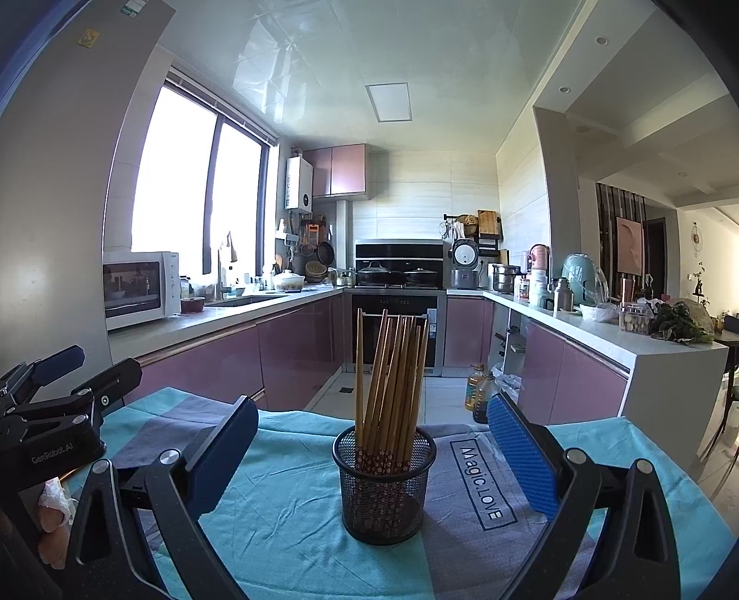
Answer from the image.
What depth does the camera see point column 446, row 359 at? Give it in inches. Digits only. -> 91.6
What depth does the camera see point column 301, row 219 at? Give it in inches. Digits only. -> 100.4
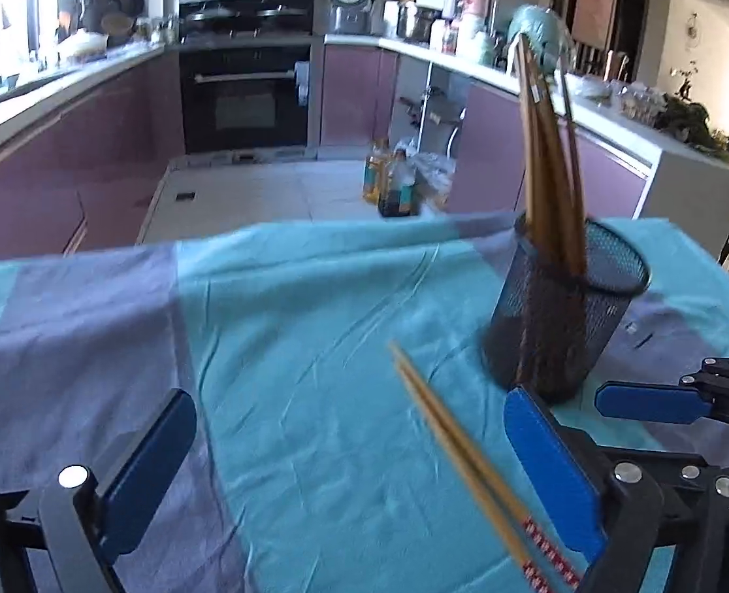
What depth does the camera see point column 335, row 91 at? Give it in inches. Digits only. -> 79.7
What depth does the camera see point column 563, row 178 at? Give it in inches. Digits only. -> 8.2
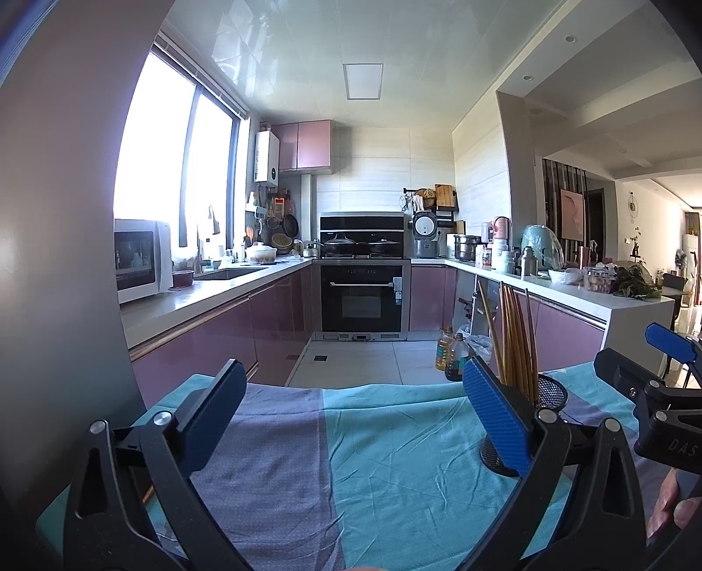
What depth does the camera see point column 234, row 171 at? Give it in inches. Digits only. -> 78.3
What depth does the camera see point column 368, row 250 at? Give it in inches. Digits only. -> 96.4
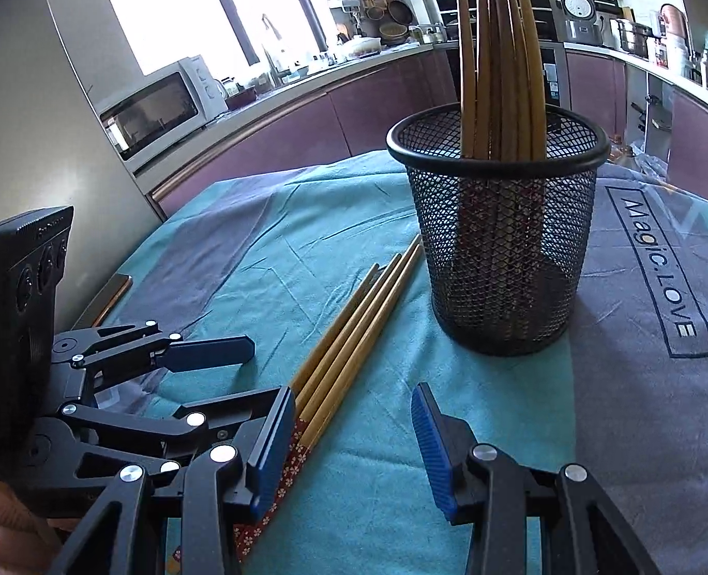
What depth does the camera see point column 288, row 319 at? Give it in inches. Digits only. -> 7.3
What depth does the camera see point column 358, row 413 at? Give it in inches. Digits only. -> 5.1
